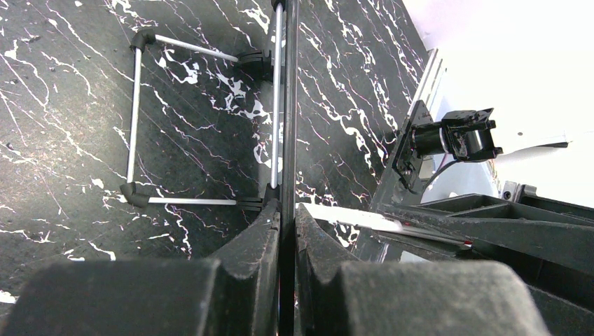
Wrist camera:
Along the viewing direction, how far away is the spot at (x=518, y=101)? It's roughly 0.743m from the lens.
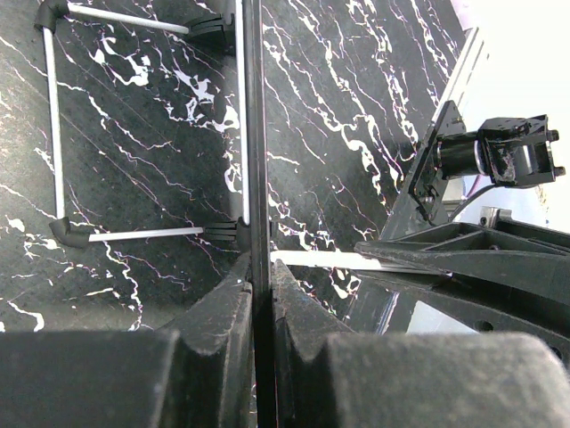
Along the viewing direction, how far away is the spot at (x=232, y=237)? It's roughly 0.325m from the lens.
